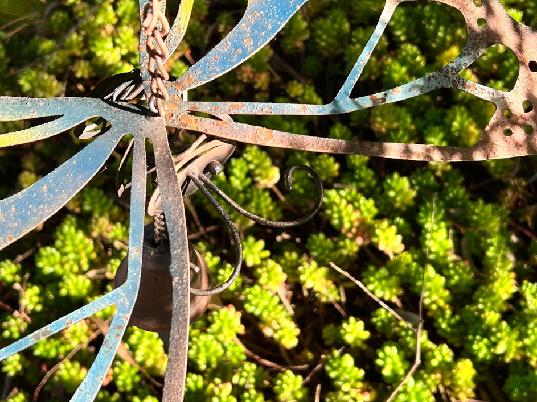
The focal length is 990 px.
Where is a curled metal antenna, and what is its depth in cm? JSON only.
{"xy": [262, 218], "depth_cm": 46.0}
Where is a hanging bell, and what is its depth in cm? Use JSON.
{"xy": [162, 283], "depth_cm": 49.3}
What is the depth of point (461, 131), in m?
0.581
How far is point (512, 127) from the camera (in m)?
0.468
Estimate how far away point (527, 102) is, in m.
0.472
